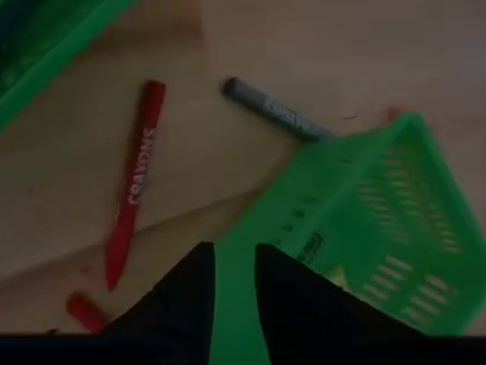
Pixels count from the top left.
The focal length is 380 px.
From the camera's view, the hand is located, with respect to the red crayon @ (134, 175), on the right.
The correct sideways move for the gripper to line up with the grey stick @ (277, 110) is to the right.
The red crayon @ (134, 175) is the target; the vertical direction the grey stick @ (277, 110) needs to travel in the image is down.
